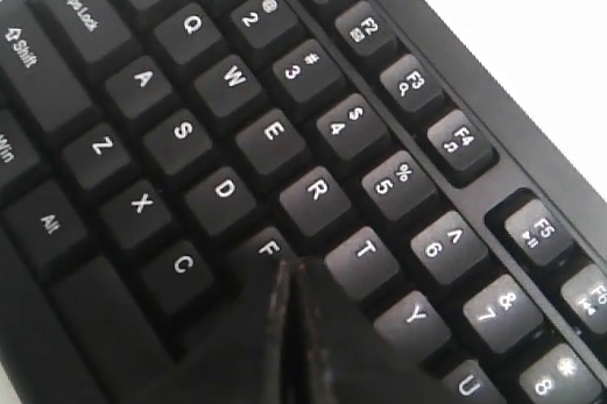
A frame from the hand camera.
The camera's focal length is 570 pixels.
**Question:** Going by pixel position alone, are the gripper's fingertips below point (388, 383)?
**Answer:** No

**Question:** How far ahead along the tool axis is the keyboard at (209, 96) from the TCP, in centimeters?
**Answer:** 4.7 cm

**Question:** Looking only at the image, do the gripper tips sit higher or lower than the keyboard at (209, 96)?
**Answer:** Lower

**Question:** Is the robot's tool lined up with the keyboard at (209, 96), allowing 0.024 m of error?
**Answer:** No

